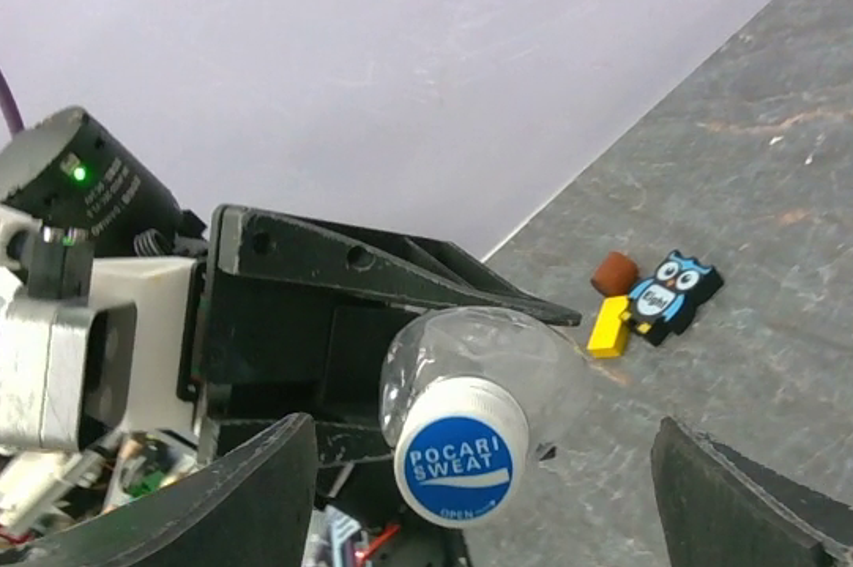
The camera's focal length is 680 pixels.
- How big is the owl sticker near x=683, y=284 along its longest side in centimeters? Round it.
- 7 centimetres
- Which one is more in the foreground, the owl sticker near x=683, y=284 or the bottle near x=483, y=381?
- the bottle
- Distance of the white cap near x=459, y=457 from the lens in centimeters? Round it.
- 15 centimetres
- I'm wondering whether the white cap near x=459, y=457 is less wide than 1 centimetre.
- nope
